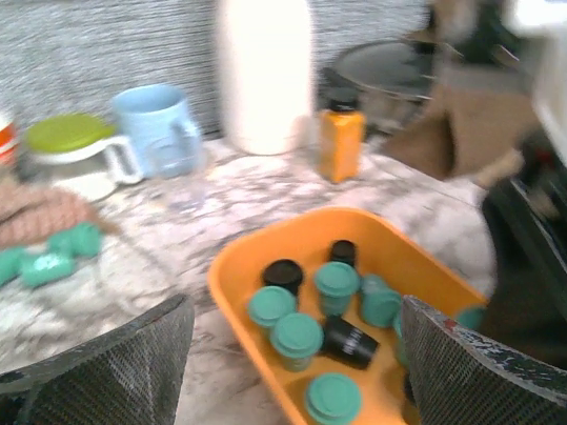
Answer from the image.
the green lid at x=333, y=400 axial distance ahead of gripper: 0.5 in
lateral gap from the fingertips to the green lid at x=333, y=400: right 1.1 in
